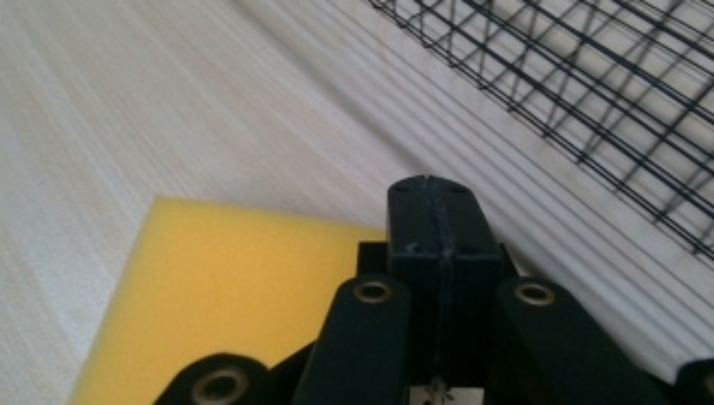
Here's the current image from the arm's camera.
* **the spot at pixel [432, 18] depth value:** 6.8 in
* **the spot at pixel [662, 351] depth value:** 4.8 in
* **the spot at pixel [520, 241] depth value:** 5.4 in
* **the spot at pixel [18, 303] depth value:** 6.1 in
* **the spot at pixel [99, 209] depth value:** 6.4 in
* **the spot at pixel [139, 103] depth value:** 7.0 in
